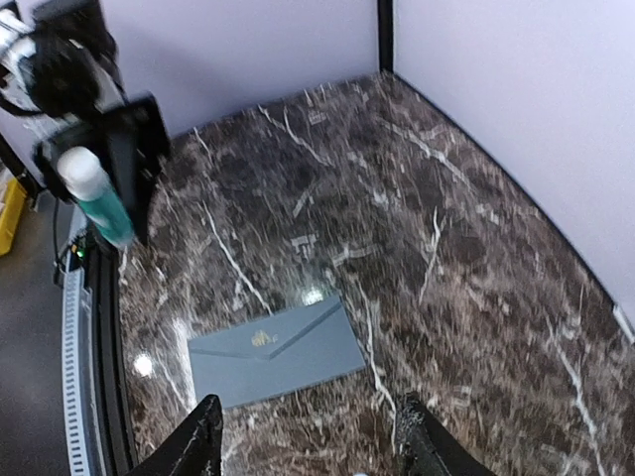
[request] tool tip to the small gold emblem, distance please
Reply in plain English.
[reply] Something like 35.0 cm.
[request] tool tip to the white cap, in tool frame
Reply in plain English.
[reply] Move 10.1 cm left, 5.8 cm up and 6.5 cm forward.
